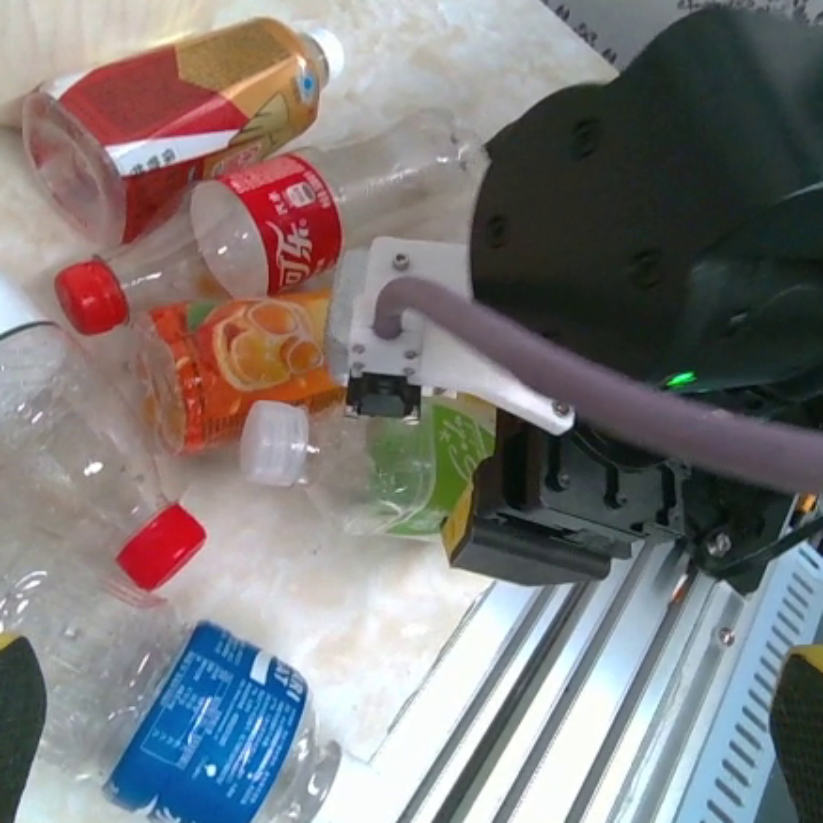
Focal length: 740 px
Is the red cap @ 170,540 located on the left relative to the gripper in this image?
yep
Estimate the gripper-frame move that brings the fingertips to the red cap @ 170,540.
left 8.8 cm / down 9.3 cm / forward 15.5 cm
